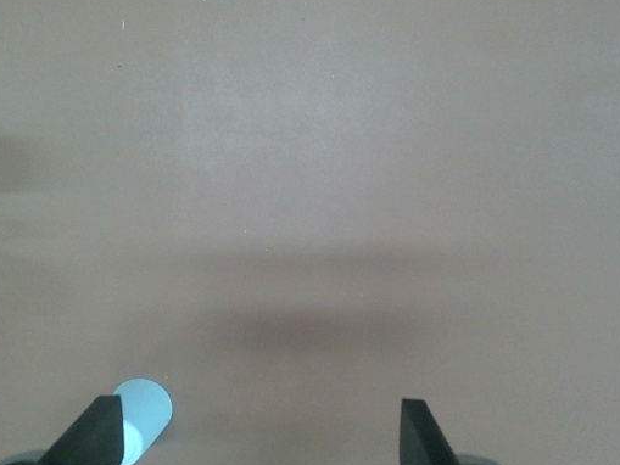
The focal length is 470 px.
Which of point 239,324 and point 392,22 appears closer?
point 392,22

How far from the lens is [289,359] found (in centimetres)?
56.6

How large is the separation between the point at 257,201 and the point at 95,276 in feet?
0.692

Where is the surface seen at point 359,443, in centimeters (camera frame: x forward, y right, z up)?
(58.3, 6.2, -26.3)

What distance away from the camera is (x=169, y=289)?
0.550 m

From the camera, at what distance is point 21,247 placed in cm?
53.8

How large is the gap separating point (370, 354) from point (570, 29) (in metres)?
0.431

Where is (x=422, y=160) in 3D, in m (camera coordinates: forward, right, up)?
(0.539, 0.127, 0.082)

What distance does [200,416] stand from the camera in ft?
1.878

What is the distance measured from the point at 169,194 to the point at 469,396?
434mm

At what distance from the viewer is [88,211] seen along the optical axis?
53.4 cm

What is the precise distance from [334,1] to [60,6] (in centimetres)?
29.8

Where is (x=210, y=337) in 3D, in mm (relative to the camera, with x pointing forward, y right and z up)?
(559, -120, -126)

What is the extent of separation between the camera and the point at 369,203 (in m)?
0.544

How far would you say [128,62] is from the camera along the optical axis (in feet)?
1.688

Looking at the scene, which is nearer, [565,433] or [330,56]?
[330,56]

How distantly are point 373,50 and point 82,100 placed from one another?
328 mm

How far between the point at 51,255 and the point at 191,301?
172mm

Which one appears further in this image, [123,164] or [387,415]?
[387,415]

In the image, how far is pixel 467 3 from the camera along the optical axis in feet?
1.700

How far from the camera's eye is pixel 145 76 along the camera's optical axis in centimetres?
51.7
